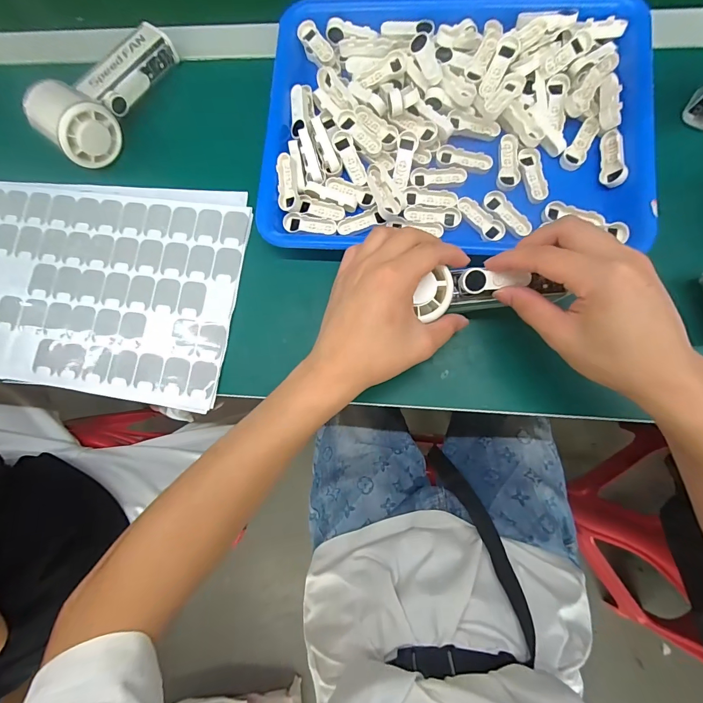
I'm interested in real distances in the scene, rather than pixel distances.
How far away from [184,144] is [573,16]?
412 millimetres

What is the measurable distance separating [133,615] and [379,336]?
0.741ft

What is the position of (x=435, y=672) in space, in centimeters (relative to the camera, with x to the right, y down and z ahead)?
(7.9, 30.3, 34.3)

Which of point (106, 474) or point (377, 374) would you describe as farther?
point (106, 474)

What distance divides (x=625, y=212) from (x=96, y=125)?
0.483 meters

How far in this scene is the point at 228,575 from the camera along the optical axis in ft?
3.252

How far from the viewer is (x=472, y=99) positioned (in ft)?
1.059

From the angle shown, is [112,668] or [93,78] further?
[93,78]

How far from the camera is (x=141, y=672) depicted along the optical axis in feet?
0.664

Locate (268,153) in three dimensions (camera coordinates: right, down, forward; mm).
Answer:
(-75, -179, 329)

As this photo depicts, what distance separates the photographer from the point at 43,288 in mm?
359

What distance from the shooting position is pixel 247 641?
3.196 ft

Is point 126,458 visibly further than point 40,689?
Yes

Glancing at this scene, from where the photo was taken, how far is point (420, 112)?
1.073 feet

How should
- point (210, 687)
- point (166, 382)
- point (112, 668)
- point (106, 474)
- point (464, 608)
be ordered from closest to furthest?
point (112, 668) < point (166, 382) < point (464, 608) < point (106, 474) < point (210, 687)

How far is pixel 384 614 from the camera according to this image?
384mm

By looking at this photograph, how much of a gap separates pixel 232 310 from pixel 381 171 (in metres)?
0.187

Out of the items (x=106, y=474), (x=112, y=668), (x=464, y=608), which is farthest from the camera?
(x=106, y=474)

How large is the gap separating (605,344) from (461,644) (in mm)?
334

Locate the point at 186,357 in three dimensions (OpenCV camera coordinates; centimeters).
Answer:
(-15.3, 0.6, 33.7)

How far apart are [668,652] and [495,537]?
2.906ft

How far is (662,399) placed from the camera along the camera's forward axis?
0.706ft

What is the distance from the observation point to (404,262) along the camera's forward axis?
0.770 ft
